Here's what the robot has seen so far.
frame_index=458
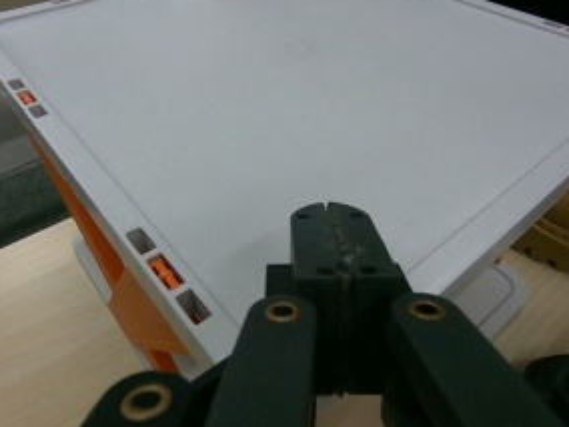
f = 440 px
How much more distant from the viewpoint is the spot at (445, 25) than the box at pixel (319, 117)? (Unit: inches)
2.3
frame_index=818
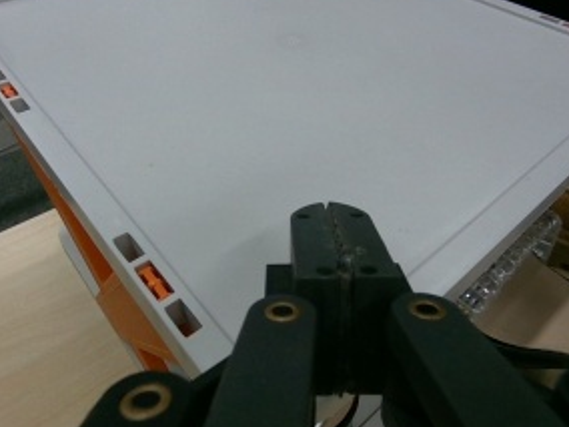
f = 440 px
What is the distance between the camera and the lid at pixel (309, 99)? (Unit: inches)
6.6
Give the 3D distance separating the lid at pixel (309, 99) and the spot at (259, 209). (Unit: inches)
2.7
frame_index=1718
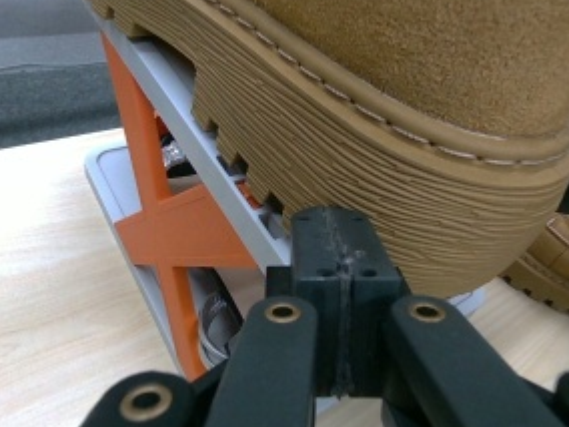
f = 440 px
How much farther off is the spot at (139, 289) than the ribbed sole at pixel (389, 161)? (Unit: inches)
7.9
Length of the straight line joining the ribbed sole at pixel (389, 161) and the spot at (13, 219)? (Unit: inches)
11.8
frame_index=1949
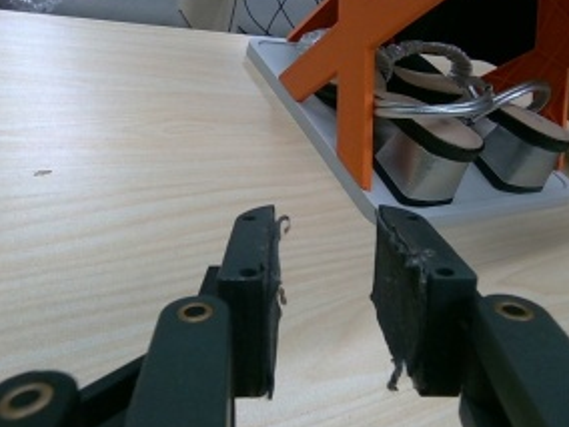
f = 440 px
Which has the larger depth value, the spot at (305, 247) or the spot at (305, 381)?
spot at (305, 247)
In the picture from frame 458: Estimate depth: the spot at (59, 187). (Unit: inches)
7.4
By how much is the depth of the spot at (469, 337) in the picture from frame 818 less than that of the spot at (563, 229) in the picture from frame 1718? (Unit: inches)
10.5
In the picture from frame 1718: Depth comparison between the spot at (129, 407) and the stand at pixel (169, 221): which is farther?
stand at pixel (169, 221)
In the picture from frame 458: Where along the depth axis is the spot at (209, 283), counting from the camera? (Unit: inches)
4.3
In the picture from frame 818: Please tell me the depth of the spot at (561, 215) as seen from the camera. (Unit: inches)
11.9
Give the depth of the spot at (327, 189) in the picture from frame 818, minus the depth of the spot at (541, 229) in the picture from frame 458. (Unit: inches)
-7.6
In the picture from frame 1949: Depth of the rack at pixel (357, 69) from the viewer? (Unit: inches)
11.1
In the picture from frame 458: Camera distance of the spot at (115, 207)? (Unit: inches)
4.9
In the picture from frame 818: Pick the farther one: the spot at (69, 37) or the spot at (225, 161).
spot at (69, 37)
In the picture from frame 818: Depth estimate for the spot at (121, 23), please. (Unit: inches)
8.1
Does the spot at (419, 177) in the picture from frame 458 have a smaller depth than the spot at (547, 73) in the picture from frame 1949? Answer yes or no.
Yes.
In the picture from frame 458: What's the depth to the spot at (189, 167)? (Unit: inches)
5.6
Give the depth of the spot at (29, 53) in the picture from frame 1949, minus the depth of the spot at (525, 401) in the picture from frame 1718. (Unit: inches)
10.4
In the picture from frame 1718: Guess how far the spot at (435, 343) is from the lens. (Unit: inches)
2.5
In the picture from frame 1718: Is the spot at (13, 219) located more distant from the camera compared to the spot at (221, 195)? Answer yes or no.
Yes.
